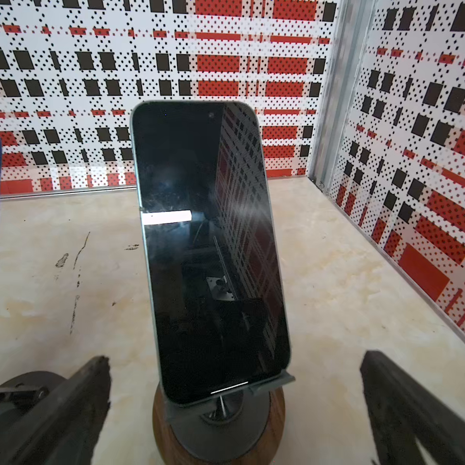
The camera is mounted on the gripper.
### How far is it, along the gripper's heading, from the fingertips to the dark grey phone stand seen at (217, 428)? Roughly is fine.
approx. 35mm

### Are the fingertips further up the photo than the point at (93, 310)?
no

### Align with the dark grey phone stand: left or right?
left

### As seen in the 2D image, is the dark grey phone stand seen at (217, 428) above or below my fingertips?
below

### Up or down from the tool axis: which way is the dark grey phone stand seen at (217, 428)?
down

